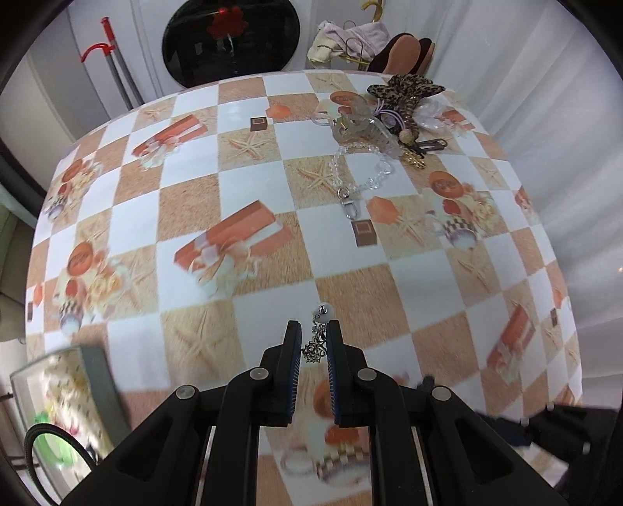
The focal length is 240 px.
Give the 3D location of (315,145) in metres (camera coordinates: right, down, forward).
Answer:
(0.002, -0.131, 0.237)

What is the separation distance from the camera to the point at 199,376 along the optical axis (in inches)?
6.08

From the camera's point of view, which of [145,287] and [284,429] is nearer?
[284,429]

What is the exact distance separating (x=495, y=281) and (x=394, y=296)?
13.3cm

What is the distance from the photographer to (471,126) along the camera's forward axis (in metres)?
0.31

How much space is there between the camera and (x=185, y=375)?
0.503 ft

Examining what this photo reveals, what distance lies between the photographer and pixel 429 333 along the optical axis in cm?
18.4

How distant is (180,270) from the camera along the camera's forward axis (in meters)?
0.18

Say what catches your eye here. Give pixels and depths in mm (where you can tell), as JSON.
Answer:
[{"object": "grey-rimmed jewelry box", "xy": [94, 374]}, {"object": "small silver filigree earring", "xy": [314, 350], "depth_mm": 123}, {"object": "leopard-print bow", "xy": [405, 91], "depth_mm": 259}, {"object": "checked tablecloth", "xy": [273, 163], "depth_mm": 223}, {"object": "clear bead chain", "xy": [362, 171]}]

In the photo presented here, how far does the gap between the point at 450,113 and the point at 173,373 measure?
1.695 ft

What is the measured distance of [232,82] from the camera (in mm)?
263

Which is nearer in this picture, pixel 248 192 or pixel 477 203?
pixel 248 192

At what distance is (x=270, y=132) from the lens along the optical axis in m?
0.24

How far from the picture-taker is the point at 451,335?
0.18 m

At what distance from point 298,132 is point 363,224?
0.433 feet

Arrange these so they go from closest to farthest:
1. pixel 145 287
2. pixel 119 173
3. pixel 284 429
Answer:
pixel 284 429, pixel 145 287, pixel 119 173

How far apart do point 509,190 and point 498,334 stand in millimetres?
228

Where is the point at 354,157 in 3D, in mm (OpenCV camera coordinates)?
(43, -116, 237)
